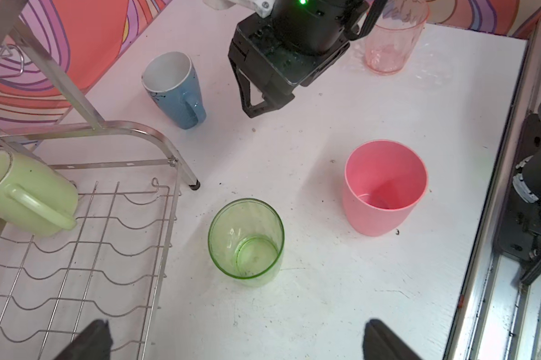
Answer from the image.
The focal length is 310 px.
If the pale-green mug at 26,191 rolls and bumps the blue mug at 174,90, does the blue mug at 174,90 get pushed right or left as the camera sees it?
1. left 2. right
2. right
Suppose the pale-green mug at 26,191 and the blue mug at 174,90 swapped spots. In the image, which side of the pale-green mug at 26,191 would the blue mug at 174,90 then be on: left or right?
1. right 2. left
2. left
